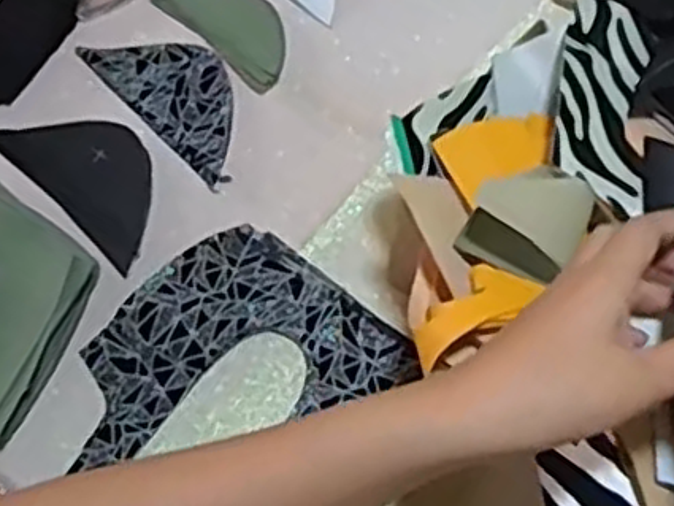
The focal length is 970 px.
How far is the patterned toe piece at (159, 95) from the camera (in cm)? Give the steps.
Edge pixels: (77, 47), (216, 187)
True size ≈ 14.1 cm
Size in the image = √((216 - 77)² + (187 - 47)²) = 197 px
Depth = focal length · true size / size in the image = 970 · 14.1 / 197 = 69.4 cm
